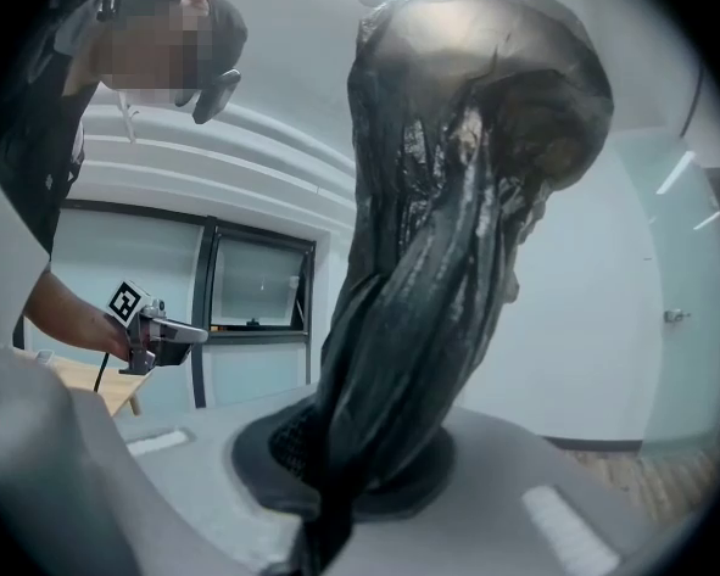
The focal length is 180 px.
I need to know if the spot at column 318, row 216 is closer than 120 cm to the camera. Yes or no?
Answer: No.
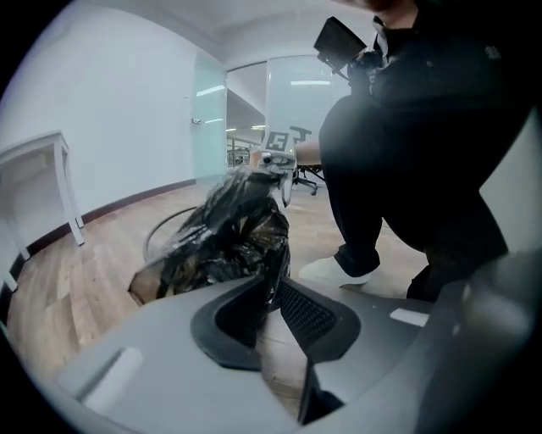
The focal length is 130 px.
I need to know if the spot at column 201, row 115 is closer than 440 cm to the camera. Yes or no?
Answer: Yes.
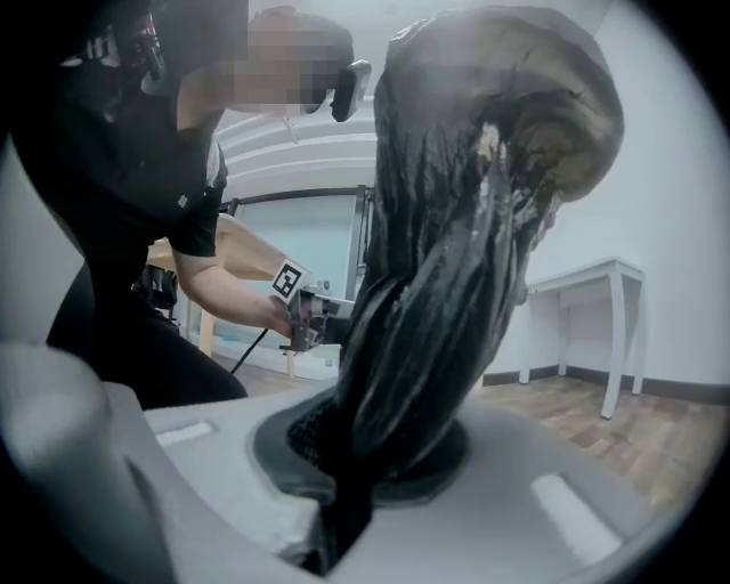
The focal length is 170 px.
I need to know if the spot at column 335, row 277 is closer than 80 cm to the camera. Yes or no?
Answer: No.
